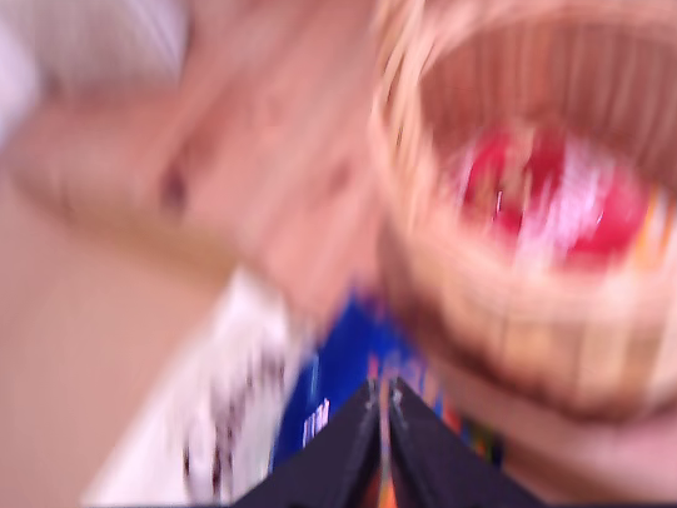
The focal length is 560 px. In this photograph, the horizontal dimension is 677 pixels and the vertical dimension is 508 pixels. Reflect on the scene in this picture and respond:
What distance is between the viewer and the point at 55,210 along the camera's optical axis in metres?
0.389

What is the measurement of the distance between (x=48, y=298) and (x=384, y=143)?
0.233m

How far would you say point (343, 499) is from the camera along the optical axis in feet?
0.269

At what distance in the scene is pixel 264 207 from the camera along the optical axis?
0.427m

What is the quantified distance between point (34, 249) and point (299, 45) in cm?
28.0

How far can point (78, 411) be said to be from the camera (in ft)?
1.005

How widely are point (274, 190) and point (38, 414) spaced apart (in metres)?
0.213

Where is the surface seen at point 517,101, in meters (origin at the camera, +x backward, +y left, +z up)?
(-0.355, -0.112, 0.095)

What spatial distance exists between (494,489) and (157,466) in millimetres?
202

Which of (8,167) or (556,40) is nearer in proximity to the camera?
(556,40)

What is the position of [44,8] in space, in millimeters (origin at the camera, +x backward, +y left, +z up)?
(-490, 244, 204)

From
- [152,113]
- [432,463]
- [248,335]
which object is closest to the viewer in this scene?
[432,463]

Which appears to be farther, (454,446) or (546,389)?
(546,389)

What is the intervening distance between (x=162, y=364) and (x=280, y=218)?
0.150 meters

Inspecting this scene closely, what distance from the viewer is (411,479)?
9.3 centimetres

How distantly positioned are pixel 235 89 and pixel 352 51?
107 millimetres

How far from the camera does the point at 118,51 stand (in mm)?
527

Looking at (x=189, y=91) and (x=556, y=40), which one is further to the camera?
(x=189, y=91)

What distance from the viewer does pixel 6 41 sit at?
52.7 centimetres

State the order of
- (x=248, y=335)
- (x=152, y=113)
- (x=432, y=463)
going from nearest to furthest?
(x=432, y=463) → (x=248, y=335) → (x=152, y=113)

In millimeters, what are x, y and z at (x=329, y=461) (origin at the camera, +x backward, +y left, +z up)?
(-91, 1, -34)

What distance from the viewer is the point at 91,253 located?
1.195ft

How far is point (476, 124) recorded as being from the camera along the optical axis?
1.170 feet
